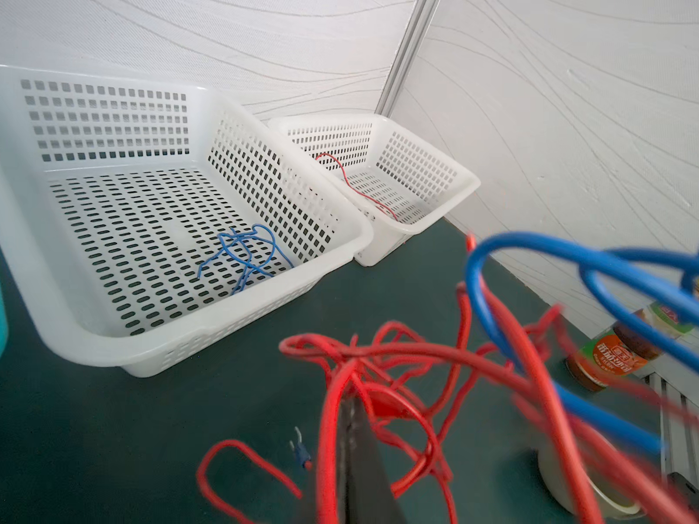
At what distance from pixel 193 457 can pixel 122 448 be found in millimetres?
47

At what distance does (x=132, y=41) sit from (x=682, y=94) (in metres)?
0.75

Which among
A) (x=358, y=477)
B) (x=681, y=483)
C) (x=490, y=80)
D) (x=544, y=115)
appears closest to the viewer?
(x=358, y=477)

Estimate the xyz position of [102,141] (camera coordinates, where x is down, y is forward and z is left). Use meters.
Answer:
(-0.139, 0.348, 0.302)

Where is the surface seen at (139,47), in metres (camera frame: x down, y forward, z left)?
(-0.258, 0.362, 0.270)

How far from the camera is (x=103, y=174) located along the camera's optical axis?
35.6cm

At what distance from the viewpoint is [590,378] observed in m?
0.42

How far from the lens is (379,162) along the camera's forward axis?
66.4 centimetres

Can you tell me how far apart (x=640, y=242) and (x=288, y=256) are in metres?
0.57

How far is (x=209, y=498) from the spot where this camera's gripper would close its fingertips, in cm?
17.5

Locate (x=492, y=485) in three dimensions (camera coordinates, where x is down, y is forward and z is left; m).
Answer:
(0.194, 0.284, -0.133)

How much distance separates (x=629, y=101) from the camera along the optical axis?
45.9cm

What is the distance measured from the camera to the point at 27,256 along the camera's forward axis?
15.6cm

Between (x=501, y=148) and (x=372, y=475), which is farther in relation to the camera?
(x=501, y=148)

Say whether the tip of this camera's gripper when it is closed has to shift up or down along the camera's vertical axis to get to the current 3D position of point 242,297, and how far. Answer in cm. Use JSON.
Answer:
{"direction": "up", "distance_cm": 2.6}

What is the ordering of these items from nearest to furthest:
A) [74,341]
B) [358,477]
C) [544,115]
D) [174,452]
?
[358,477], [74,341], [174,452], [544,115]

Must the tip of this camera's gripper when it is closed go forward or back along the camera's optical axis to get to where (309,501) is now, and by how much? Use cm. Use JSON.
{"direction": "back", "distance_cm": 3.6}

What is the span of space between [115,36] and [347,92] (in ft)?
1.40

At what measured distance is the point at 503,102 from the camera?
573 mm

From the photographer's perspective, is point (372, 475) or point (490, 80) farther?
point (490, 80)

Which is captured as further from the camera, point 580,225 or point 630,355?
point 580,225

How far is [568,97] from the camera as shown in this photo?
0.51 metres

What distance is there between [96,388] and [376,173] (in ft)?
1.91

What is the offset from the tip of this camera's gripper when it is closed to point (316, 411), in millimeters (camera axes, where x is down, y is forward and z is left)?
(78, 174, 28)

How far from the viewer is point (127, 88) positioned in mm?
343

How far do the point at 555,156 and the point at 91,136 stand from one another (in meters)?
0.71

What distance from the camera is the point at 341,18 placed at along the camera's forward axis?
516 millimetres
